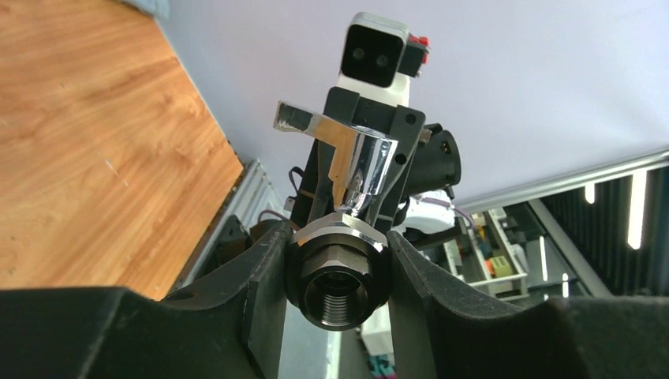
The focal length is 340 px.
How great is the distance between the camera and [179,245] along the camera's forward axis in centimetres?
52.4

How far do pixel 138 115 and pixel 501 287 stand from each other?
4.60m

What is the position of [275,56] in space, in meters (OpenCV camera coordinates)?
(-0.136, -0.285, 0.709)

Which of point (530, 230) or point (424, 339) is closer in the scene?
point (424, 339)

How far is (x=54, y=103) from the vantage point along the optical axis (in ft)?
1.29

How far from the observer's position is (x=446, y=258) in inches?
181.18

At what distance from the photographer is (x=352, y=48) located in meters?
0.24

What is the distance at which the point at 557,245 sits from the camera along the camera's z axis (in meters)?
4.29

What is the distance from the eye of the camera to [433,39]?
2.195 ft

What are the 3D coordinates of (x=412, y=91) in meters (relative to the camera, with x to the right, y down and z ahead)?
(0.153, -0.216, 0.729)

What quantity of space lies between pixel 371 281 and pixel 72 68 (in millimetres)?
511

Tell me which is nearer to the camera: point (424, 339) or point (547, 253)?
point (424, 339)

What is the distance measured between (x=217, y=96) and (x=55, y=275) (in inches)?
20.31

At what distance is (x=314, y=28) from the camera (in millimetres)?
674

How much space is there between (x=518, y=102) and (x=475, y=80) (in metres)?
0.11

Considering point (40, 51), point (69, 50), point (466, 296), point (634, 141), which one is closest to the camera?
point (466, 296)

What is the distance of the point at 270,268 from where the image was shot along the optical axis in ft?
0.33
